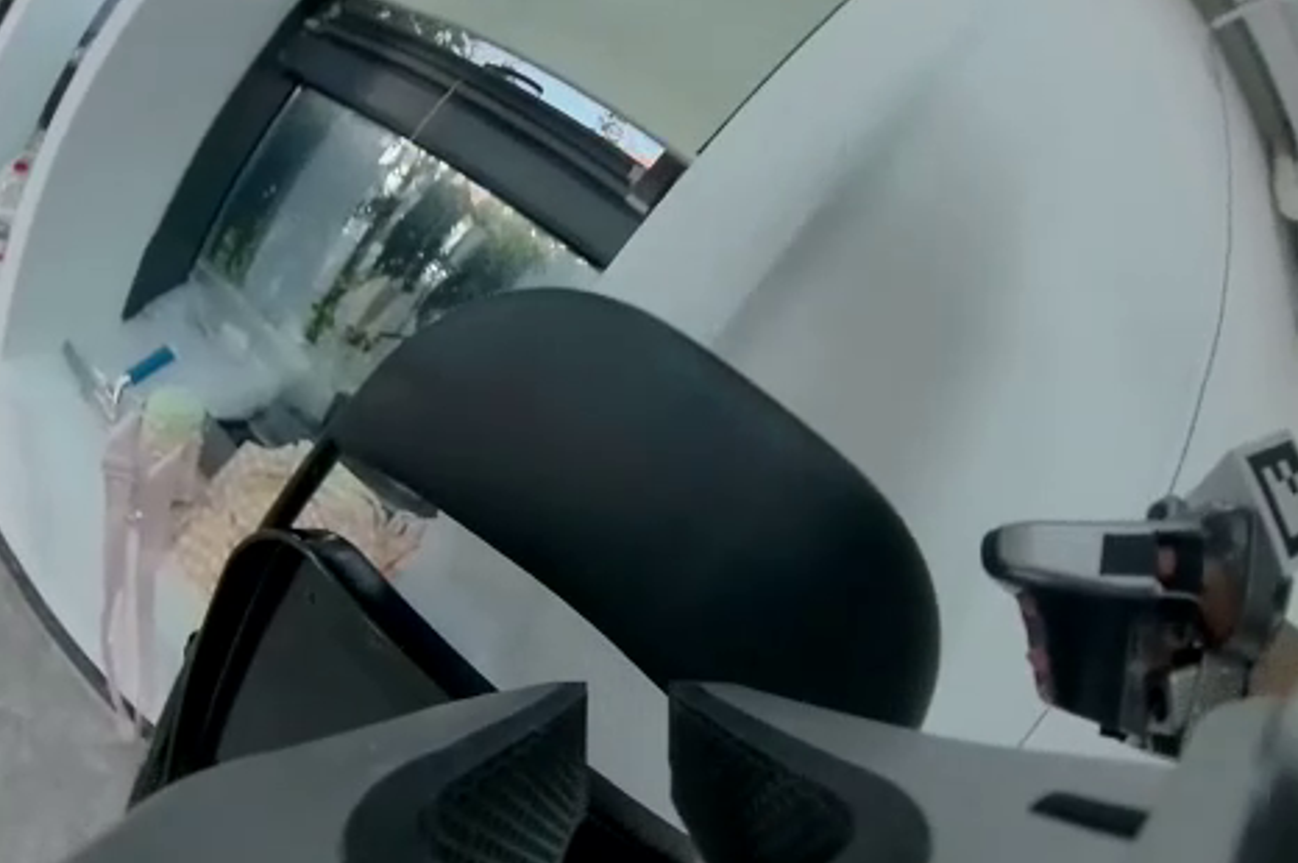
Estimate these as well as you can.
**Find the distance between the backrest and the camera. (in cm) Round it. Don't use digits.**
Twenty-five centimetres

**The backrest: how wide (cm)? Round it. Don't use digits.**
Eighteen centimetres

